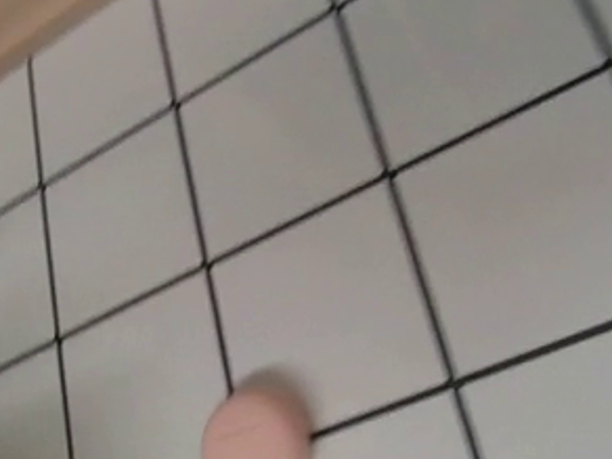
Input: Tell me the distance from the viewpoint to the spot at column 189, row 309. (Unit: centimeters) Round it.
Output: Estimated at 40 cm.
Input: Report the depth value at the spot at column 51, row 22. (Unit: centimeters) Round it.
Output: The depth is 54 cm.
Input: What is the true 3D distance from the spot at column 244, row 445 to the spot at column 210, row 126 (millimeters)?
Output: It comes to 176 mm.
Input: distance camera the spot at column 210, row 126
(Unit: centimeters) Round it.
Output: About 44 cm from the camera.
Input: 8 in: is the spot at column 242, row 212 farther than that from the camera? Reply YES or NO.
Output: YES
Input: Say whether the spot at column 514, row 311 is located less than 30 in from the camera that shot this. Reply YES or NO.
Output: YES
